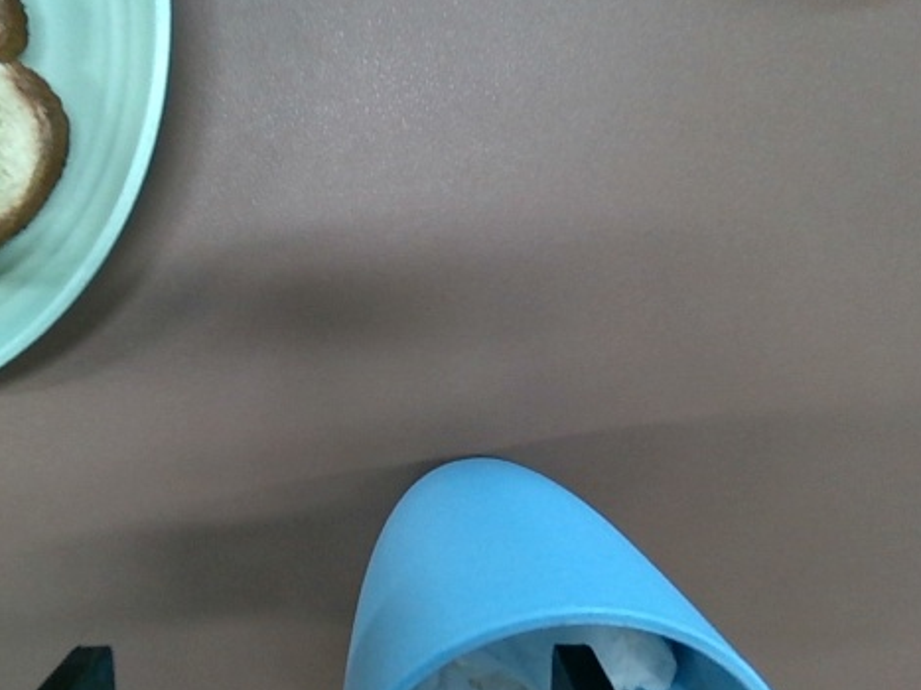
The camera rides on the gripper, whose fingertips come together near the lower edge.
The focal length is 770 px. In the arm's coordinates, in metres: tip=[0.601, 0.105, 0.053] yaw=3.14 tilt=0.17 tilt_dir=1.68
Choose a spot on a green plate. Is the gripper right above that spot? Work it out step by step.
Green plate: at (111, 192)
Where the gripper would land: (335, 664)
Offset right in the picture ≈ -0.050 m
Offset up in the picture ≈ 0.099 m
Picture right, in the arm's axes = (cos(yaw), sin(yaw)) = (cos(3.14), sin(3.14)) = (-1.000, 0.002)
Picture up, in the arm's axes = (-sin(yaw), cos(yaw)) = (-0.002, -1.000)
Move = offset right * picture right + offset up * picture up = -0.050 * (-1.000, 0.002) + 0.099 * (-0.002, -1.000) = (0.050, -0.099) m
Goal = tip + move = (0.601, 0.105) + (0.050, -0.099) = (0.651, 0.006) m
Length of the move = sqrt(0.050^2 + (-0.099)^2) = 0.111 m
Lined up (within 0.02 m)? 0.111 >= 0.02, so no
